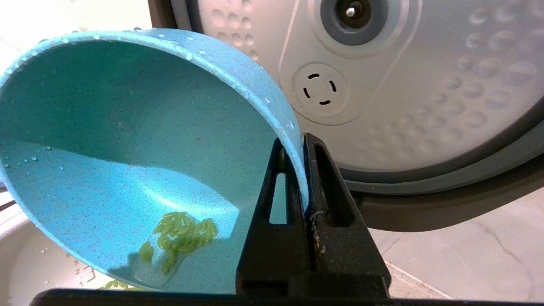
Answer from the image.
**i need the depth for the teal bowl @ x=127, y=161**
Roughly 17.2 cm.

**i need the depth for the surface at x=124, y=83**
Roughly 14.2 cm.

**i need the depth for the dimpled silver underside @ x=425, y=85**
Roughly 15.5 cm.

**i need the depth for the surface at x=157, y=229**
Roughly 17.3 cm.

**i need the depth for the surface at x=375, y=16**
Roughly 14.5 cm.

